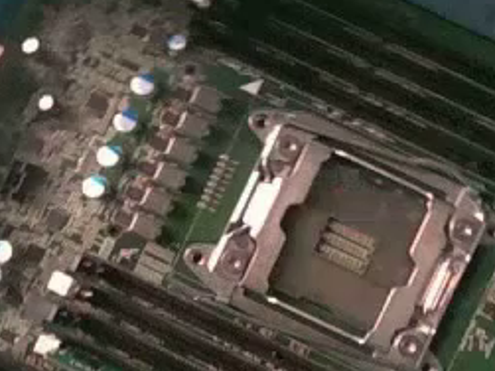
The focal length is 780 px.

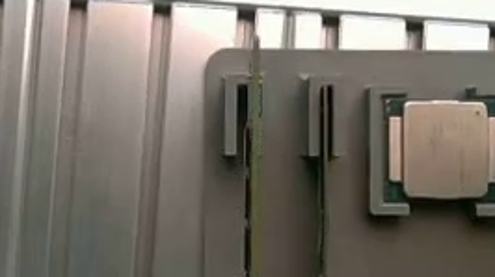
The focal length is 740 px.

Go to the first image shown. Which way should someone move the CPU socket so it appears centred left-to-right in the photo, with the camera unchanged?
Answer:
left
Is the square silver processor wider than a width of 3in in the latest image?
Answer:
no
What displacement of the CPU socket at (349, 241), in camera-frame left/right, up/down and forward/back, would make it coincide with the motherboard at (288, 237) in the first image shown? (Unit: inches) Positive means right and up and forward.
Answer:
[-0.9, +0.1, +0.1]
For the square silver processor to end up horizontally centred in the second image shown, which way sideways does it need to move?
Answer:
left
